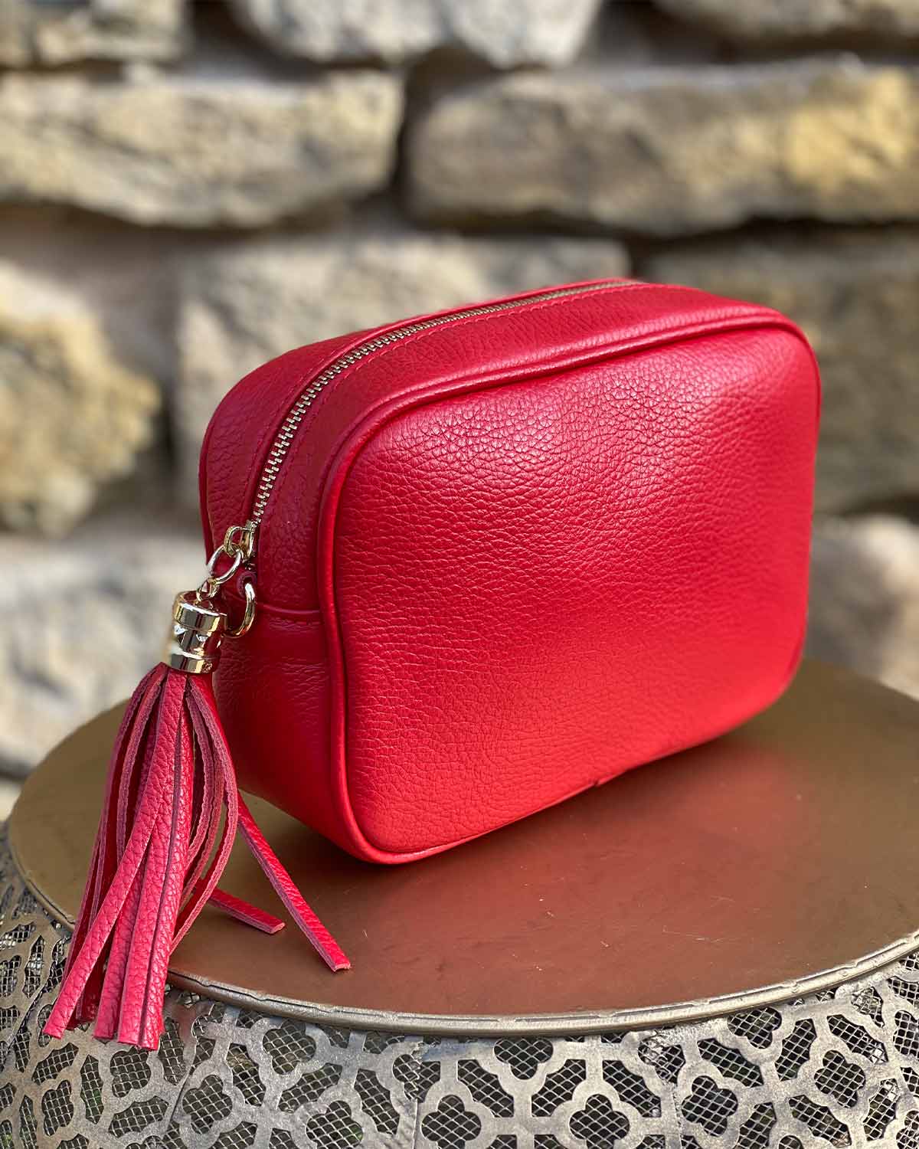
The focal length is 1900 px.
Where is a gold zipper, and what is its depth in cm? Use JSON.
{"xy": [305, 400], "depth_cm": 51.0}
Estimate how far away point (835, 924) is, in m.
0.505
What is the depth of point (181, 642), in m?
0.500
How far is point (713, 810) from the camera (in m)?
0.563
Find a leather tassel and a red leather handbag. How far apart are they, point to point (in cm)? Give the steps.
Leather tassel: pixel (165, 843), depth ≈ 49.2 cm
Red leather handbag: pixel (455, 597), depth ≈ 50.8 cm
Offset across the image ≈ 9.8 cm
Depth offset = 50.8 - 49.2 = 1.6 cm
Straight-line distance = √(offset across the image² + depth offset²) = √(9.8² + 1.6²) = 9.9 cm
